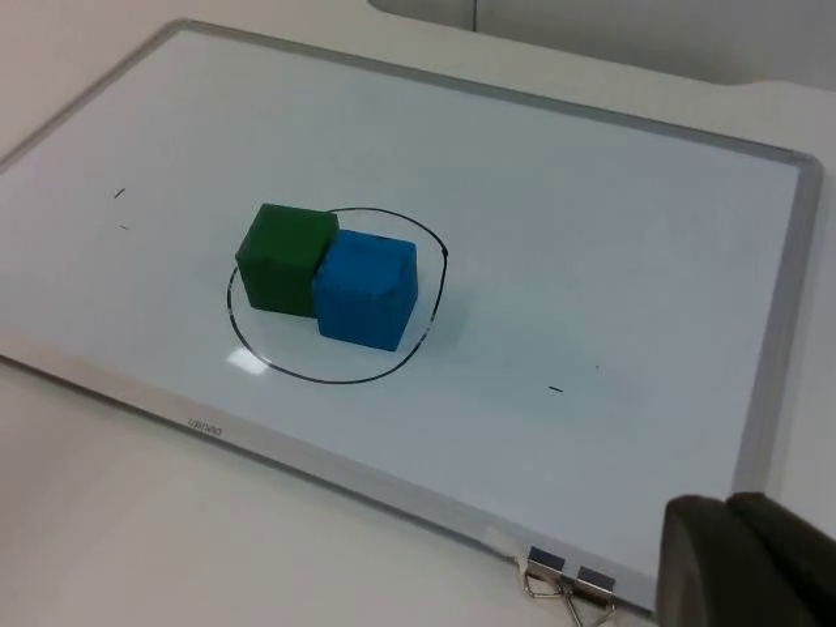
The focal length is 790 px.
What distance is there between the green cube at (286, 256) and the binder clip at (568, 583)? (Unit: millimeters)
I'd say 241 mm.
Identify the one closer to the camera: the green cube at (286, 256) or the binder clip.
The binder clip is in front.
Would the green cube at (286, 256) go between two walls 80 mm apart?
Yep.
